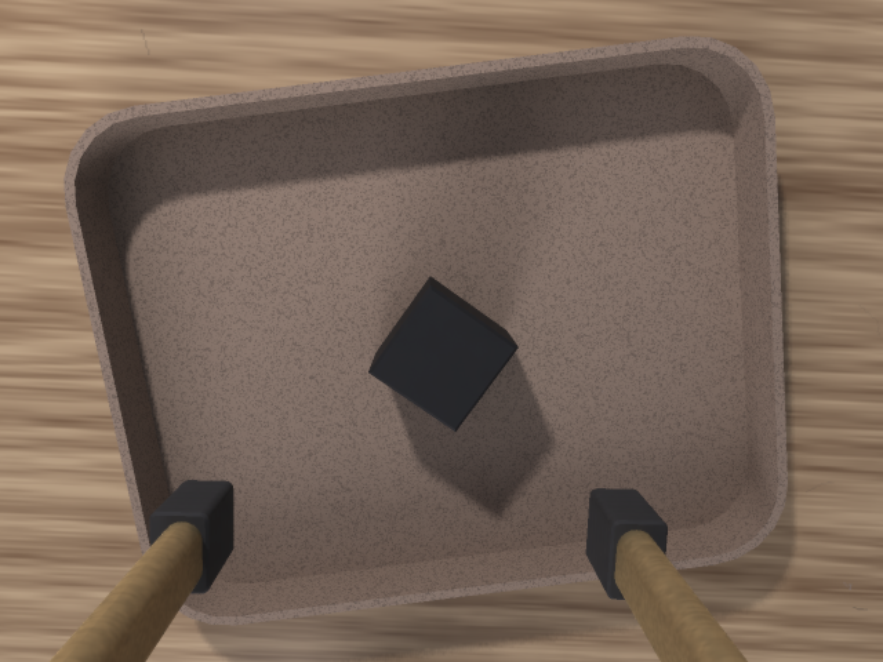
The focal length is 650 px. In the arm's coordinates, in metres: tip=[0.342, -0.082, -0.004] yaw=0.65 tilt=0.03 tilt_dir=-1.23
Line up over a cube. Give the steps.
Cube: at (443, 355)
Spot straight below the gripper: (418, 397)
Gap right in the picture ≈ 0.007 m
Gap up in the picture ≈ 0.015 m
Picture right, in the arm's axes = (cos(yaw), sin(yaw)) = (cos(0.65), sin(0.65)) = (0.796, 0.605)
Picture up, in the arm's axes = (-sin(yaw), cos(yaw)) = (-0.605, 0.796)
Move = gap right × picture right + gap up × picture up = 0.007 × (0.796, 0.605) + 0.015 × (-0.605, 0.796) = (-0.004, 0.016) m
Goal = tip + move = (0.342, -0.082) + (-0.004, 0.016) = (0.338, -0.066) m
Distance to move = √((-0.004)² + 0.016²) = 0.016 m
Already lined up (within 0.02 m)? 0.016 < 0.02, so yes
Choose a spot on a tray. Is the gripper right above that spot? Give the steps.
Tray: at (513, 215)
Spot straight below the gripper: (418, 397)
Gap right in the picture ≈ 0.034 m
Gap up in the picture ≈ 0.061 m
Picture right, in the arm's axes = (cos(yaw), sin(yaw)) = (cos(0.65), sin(0.65)) = (0.796, 0.605)
Picture up, in the arm's axes = (-sin(yaw), cos(yaw)) = (-0.605, 0.796)
Move = gap right × picture right + gap up × picture up = 0.034 × (0.796, 0.605) + 0.061 × (-0.605, 0.796) = (-0.010, 0.069) m
Goal = tip + move = (0.342, -0.082) + (-0.010, 0.069) = (0.332, -0.013) m
Distance to move = √((-0.010)² + 0.069²) = 0.070 m
Lined up (within 0.02 m)? 0.070 ≥ 0.02, so no
